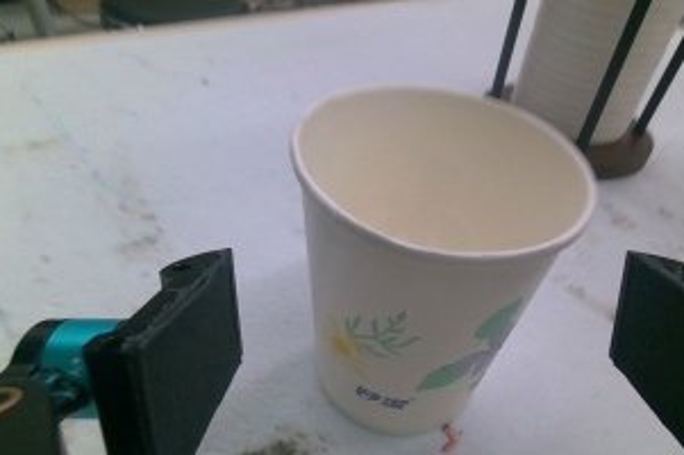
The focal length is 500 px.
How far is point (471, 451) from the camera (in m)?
0.148
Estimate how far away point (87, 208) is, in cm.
20.9
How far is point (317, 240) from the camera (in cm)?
11.0
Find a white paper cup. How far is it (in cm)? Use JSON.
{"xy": [451, 187], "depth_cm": 15.0}
